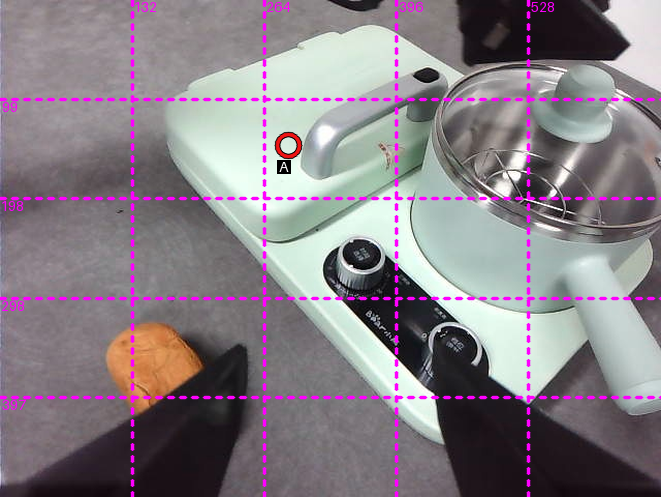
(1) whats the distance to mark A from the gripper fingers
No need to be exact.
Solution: about 27 centimeters
